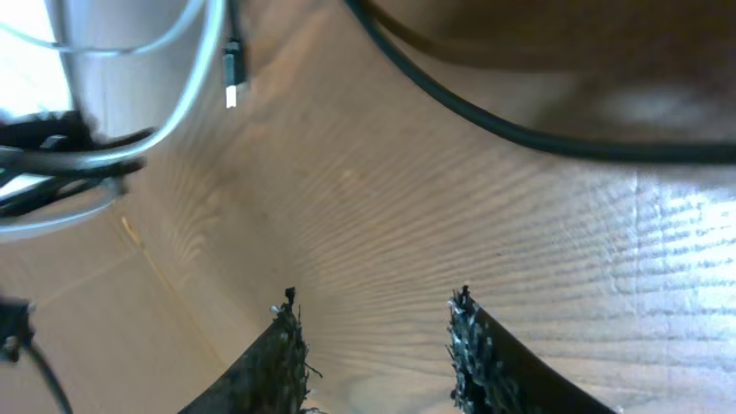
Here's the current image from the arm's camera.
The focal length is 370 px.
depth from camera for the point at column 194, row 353 Maybe 82.5 centimeters.
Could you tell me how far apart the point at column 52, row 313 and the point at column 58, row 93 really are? They're about 43.5 centimeters apart.
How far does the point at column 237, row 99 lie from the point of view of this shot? I'd estimate 22.7 centimeters.
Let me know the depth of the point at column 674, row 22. Depth: 8.0 centimeters.
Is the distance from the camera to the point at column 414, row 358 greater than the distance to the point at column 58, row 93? No
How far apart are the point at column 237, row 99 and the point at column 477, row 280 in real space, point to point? Approximately 17.2 centimeters.
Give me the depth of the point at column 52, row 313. Approximately 72.4 centimeters.
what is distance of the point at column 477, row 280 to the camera 15.7 centimeters from the camera.
